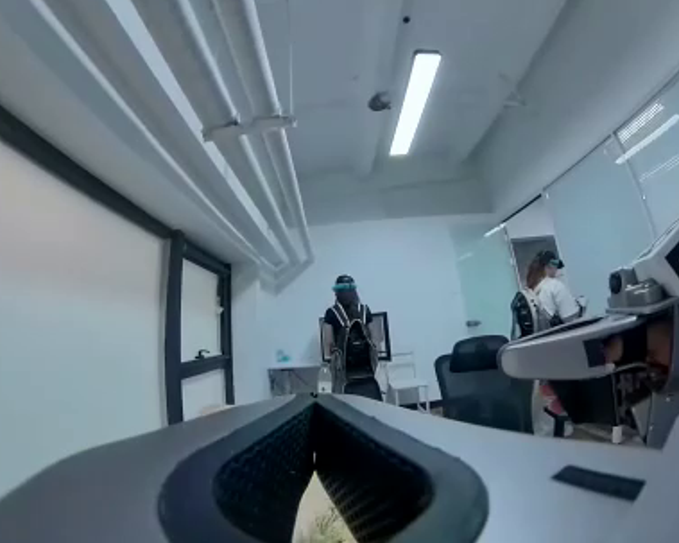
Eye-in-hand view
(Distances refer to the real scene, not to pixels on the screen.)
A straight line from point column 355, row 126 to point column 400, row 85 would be 0.70 meters long.
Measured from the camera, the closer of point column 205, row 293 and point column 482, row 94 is point column 205, row 293.
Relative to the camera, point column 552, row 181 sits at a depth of 2.51 meters.
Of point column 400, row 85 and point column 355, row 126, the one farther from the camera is point column 355, row 126.
